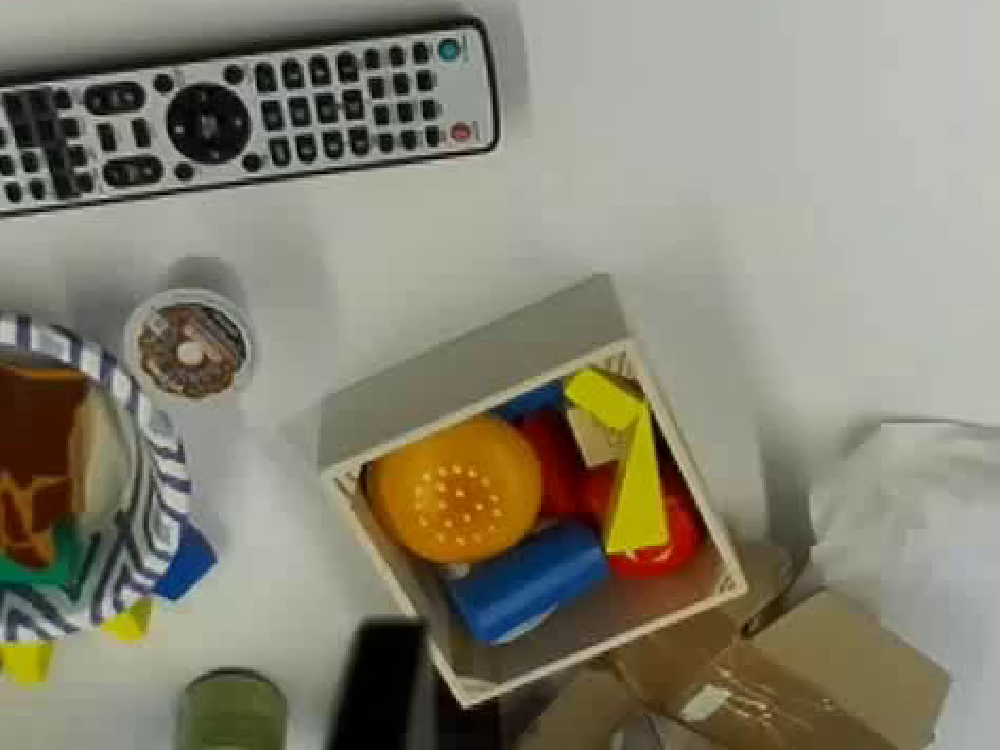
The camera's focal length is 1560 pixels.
Input: Find the distance between the small cup and the camera. Use mm.
Output: 584 mm
Input: How wide do my fingers need to spread to hold the small cup (mm)?
Output: 48 mm
Input: Find the depth of the patterned bowl. Use mm.
Output: 601 mm
